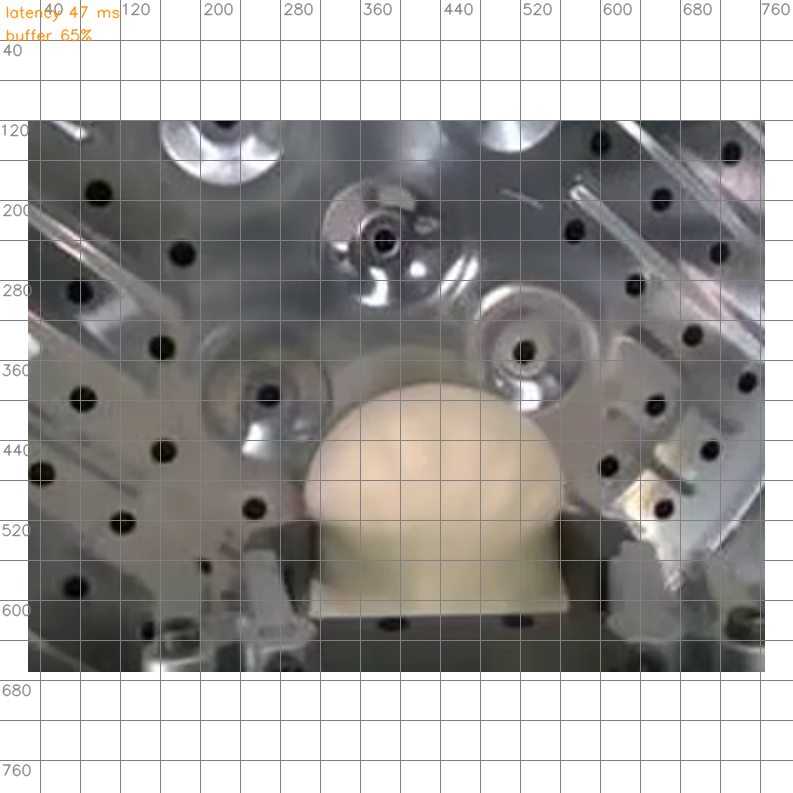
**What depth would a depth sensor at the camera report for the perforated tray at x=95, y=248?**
21.5 cm.

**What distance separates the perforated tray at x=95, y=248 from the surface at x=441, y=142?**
Around 9.2 cm.

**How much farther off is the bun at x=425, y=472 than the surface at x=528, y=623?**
It's 6.3 cm deeper.

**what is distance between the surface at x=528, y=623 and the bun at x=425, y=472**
About 7.0 cm apart.

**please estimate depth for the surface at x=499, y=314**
Maybe 23.9 cm.

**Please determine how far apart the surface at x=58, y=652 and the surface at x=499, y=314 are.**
14.6 cm

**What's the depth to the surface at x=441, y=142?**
22.4 cm, roughly.

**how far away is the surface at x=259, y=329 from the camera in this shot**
Its depth is about 22.8 cm.

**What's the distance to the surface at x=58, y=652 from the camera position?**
Maybe 23.0 cm.

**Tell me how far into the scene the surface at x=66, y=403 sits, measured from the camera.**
About 22.4 cm from the camera.

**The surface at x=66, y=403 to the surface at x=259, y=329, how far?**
Just about 5.2 cm.

